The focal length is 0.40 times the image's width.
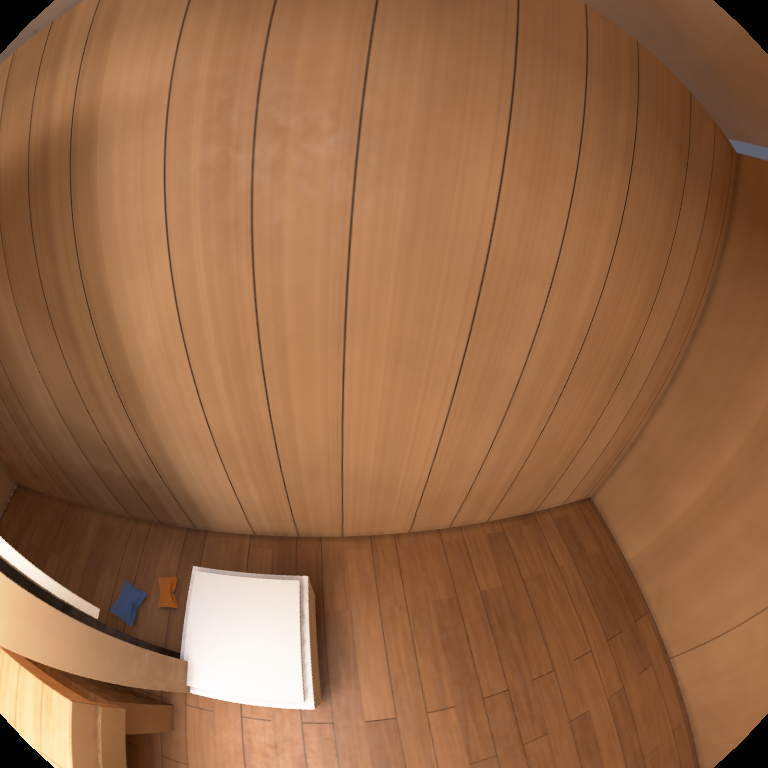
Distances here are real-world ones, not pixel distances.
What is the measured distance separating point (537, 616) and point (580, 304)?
4.873 feet

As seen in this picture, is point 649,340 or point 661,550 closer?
point 649,340

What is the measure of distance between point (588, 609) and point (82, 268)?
8.639 feet

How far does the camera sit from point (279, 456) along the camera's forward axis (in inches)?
41.73

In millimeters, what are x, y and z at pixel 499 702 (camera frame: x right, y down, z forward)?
(511, 1410, 743)

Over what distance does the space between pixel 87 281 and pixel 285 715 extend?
5.702 ft

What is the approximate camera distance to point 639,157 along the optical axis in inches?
21.12

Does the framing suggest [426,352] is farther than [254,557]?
No

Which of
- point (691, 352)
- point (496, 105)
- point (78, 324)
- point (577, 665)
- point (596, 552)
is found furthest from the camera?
point (596, 552)

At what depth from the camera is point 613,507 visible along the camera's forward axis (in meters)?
1.525

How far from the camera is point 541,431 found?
3.887 feet

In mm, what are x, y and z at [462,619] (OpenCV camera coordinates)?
(376, 1129, 1124)

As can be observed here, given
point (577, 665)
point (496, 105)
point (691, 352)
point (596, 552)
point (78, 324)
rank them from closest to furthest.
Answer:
point (496, 105) → point (78, 324) → point (577, 665) → point (691, 352) → point (596, 552)

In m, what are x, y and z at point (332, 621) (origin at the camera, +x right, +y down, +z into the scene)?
(-0.235, 1.084, 1.084)

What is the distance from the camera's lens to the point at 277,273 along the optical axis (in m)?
0.692

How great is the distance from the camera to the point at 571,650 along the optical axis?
0.906 meters

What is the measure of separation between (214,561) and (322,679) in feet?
2.608

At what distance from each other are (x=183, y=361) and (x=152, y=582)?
1258 mm

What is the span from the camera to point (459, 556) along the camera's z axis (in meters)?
1.422

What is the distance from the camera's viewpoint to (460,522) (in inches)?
61.20

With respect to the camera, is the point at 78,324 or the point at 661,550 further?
the point at 661,550

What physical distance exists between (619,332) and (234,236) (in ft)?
4.361

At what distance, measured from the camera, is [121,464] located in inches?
39.46
